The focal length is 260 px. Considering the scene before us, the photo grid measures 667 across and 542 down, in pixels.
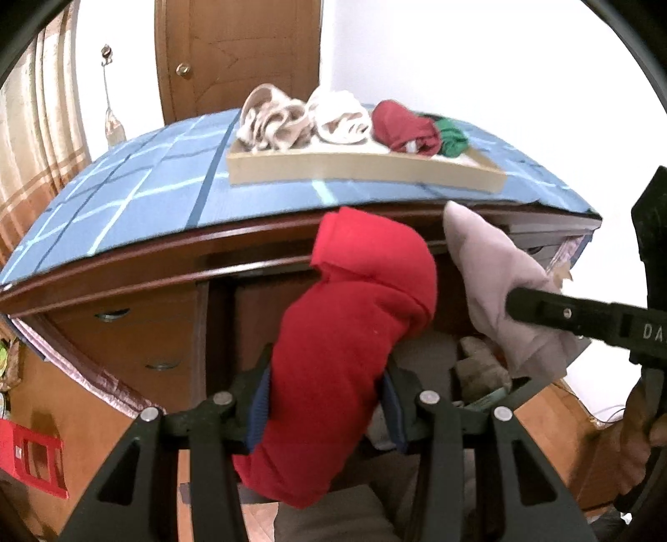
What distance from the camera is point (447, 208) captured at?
0.585 ft

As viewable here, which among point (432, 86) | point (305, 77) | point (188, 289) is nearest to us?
point (188, 289)

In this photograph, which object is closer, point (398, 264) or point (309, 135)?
point (398, 264)

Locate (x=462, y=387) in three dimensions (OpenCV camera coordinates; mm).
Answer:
(150, 112, 233)

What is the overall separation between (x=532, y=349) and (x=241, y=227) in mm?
205

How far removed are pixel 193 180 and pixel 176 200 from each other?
4.0 cm

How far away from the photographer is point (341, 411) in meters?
0.093

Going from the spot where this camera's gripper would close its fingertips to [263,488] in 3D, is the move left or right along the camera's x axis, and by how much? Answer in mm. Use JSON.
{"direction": "left", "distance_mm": 32}

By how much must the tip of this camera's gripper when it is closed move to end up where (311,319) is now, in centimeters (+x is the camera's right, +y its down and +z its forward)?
(-0.6, -2.0, -2.6)

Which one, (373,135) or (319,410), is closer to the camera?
(319,410)

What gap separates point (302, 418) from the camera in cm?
9.4

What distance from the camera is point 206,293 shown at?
0.694 feet

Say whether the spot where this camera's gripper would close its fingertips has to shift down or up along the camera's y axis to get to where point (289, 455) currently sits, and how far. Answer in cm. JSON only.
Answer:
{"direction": "down", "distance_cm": 4.1}

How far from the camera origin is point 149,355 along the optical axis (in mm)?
335

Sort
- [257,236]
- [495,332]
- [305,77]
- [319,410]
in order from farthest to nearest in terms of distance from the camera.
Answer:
[305,77], [257,236], [495,332], [319,410]

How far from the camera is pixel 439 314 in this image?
12.23 inches

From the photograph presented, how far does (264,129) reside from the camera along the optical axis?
0.747 ft

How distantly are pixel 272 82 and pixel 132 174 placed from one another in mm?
1189

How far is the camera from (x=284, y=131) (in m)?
0.232

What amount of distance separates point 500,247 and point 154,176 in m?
0.350

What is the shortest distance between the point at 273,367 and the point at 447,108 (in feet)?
3.344

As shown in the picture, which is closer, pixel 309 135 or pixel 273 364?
pixel 273 364

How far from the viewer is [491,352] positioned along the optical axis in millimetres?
253

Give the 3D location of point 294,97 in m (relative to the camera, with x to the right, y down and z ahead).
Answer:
(-0.178, -1.048, 1.132)

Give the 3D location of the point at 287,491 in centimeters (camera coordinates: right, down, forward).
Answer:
(-1.9, 10.4, 9.6)

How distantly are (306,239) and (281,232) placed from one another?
0.021 metres

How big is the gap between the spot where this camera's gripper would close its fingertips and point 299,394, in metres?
0.038
